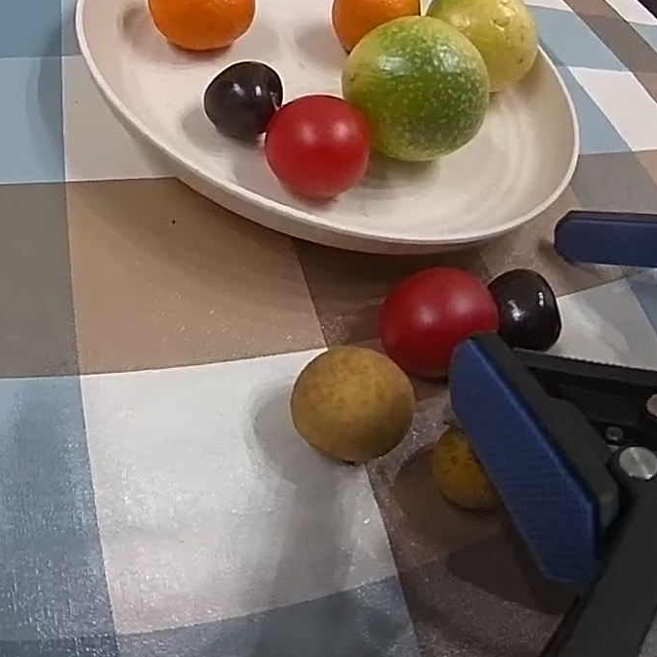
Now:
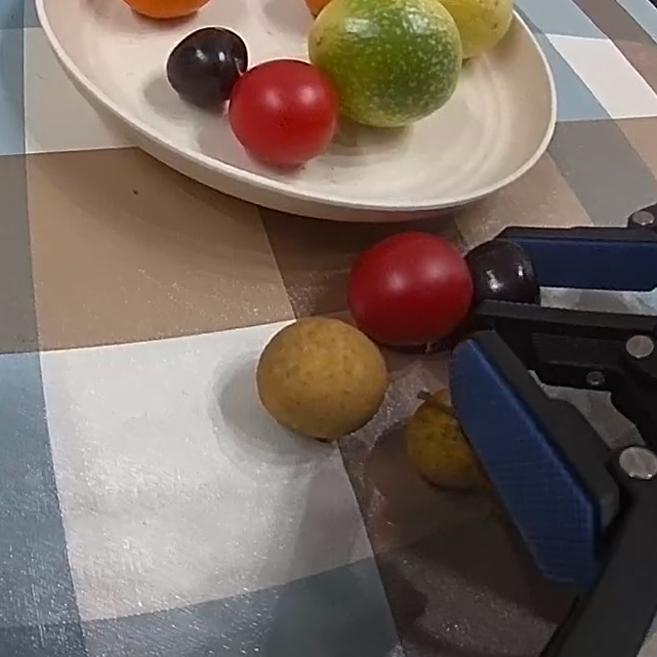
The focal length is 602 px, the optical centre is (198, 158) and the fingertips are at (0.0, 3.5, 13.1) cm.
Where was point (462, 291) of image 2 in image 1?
[488, 323]
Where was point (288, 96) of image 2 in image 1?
[322, 130]
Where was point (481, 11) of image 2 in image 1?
[508, 46]
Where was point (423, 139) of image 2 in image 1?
[450, 172]
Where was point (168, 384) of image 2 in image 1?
[204, 407]
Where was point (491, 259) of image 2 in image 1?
[513, 288]
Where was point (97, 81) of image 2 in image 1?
[136, 111]
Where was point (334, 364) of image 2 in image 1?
[366, 391]
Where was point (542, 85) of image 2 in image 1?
[565, 118]
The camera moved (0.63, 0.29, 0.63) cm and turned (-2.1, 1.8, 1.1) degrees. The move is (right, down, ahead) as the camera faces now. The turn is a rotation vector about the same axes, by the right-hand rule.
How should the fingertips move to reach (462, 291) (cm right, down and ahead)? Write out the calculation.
Same point in image 1: (488, 323)
Lens distortion: too large to triangulate
Estimated depth ≈ 16.1 cm
Right of the camera ≈ 7.7 cm
Down from the camera ≈ 3.9 cm
From the fingertips = (right, down, depth) - fingertips = (7.7, 3.9, 16.1) - (0.0, 3.5, 13.1) = (7.7, 0.4, 3.0) cm
Between the fingers? no
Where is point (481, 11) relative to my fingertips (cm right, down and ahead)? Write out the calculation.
Same point in image 1: (508, 46)
Lens distortion: too large to triangulate
Estimated depth ≈ 24.4 cm
Right of the camera ≈ 12.8 cm
Down from the camera ≈ -6.6 cm
From the fingertips = (right, down, depth) - fingertips = (12.8, -6.6, 24.4) - (0.0, 3.5, 13.1) = (12.8, -10.1, 11.3) cm
Between the fingers? no
